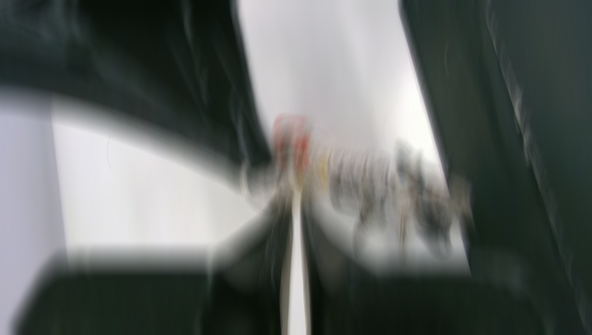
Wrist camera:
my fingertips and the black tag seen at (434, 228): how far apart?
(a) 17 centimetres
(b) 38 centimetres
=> (a)
